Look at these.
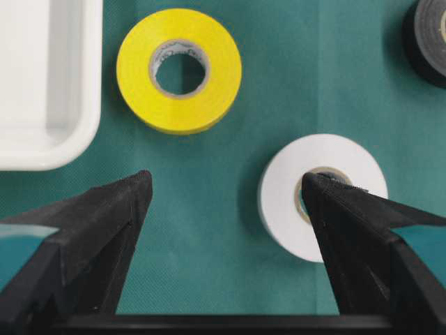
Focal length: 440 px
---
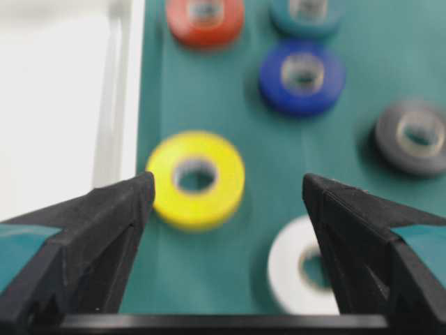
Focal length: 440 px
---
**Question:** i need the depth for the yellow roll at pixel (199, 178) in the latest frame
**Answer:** About 0.348m.

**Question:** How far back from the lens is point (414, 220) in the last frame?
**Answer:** About 0.104m.

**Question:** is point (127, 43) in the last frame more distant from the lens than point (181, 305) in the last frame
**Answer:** Yes.

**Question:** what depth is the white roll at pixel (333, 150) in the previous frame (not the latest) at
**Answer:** About 0.263m.

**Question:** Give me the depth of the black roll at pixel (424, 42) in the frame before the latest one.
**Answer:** About 0.270m.

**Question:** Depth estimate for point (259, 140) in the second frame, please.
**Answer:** About 0.366m.

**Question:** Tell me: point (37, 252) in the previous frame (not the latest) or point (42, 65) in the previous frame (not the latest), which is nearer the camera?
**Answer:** Point (37, 252) in the previous frame (not the latest).

